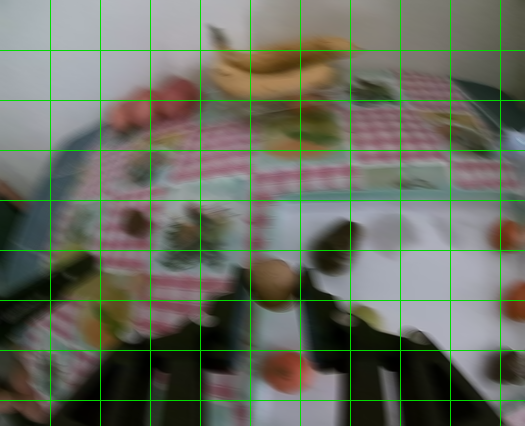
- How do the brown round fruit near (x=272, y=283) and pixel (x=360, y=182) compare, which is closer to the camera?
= brown round fruit near (x=272, y=283)
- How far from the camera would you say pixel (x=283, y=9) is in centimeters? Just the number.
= 30.6
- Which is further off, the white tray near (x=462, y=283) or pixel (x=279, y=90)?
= pixel (x=279, y=90)
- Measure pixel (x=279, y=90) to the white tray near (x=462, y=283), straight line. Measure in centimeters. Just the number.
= 30.9
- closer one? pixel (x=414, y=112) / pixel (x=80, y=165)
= pixel (x=414, y=112)
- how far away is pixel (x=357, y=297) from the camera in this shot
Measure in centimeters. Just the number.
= 19.3
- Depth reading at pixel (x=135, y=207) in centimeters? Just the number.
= 31.9
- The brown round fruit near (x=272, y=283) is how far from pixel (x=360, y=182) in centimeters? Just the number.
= 18.6
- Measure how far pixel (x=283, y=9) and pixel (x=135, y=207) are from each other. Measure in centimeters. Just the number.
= 40.7
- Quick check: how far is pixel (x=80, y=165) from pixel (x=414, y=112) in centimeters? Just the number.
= 69.1
